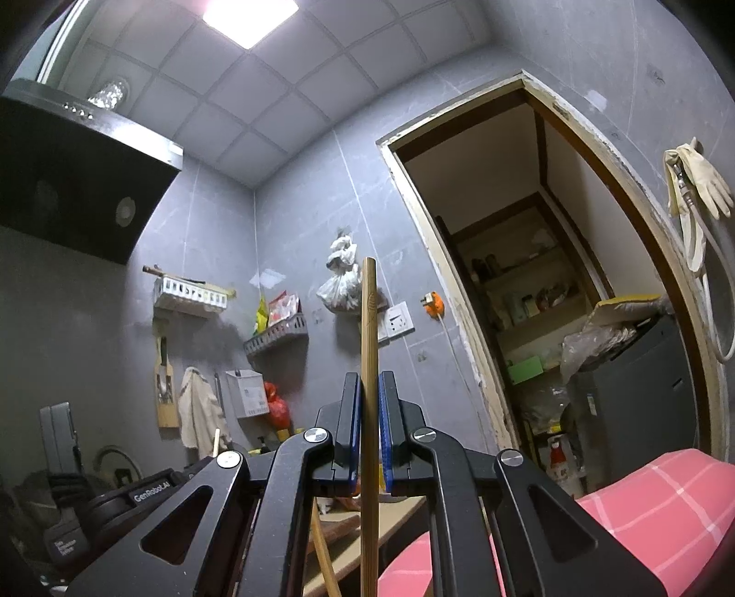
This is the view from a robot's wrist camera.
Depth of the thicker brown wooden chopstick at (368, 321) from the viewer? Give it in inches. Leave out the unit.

5.5

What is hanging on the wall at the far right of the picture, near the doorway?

It is a pale rubber glove, hanging with a light-coloured hose or cable.

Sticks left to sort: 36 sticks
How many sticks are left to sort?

There are 36 sticks left to sort.

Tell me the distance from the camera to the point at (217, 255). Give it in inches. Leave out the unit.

42.7

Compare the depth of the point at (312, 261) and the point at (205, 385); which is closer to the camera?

point at (205, 385)

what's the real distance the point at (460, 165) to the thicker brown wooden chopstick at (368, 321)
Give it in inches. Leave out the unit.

71.5

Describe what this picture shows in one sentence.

A black gripper holds a thin stick upright in a grey-tiled kitchen, with a range hood on the left, storage baskets on the walls, and an open doorway on the right leading to shelves.

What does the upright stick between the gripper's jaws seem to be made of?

Light brown wood

